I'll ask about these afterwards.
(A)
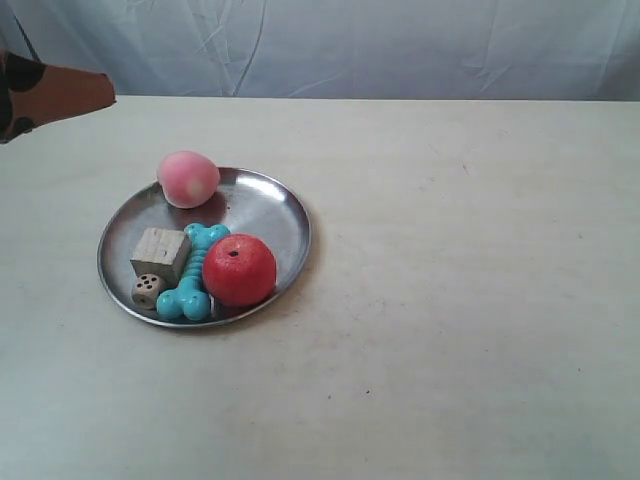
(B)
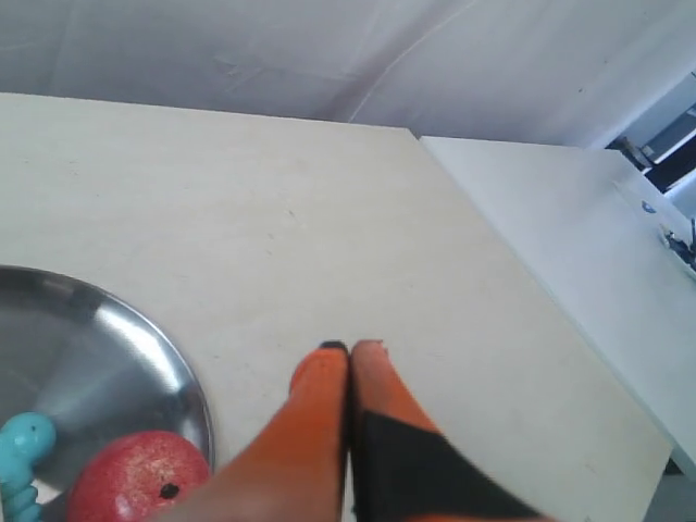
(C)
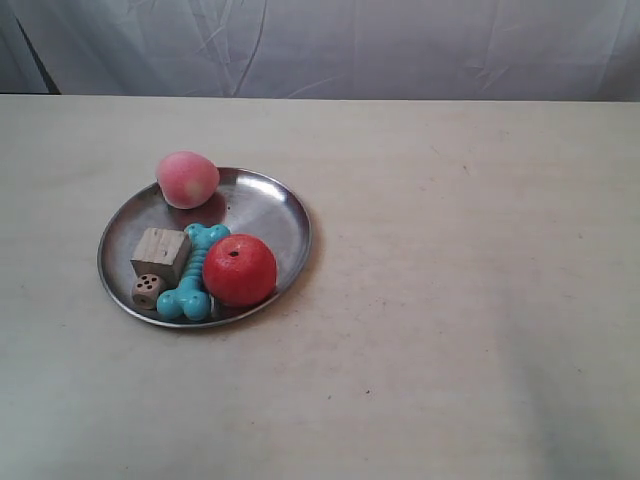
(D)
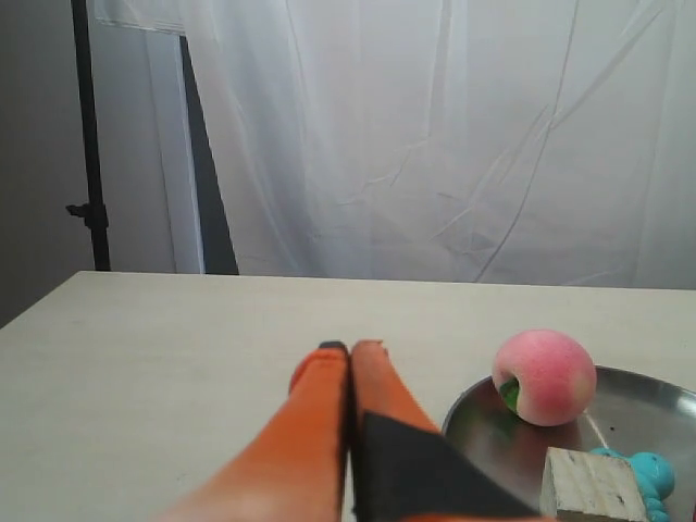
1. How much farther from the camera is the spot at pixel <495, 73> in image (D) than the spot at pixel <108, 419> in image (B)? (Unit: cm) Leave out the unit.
36.0
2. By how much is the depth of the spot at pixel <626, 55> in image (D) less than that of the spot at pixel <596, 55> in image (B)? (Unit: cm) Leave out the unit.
58.4
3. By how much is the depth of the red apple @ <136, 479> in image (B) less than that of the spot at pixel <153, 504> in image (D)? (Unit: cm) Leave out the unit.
8.4
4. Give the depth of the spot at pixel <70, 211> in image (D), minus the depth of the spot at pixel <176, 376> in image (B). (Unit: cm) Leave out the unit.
42.0
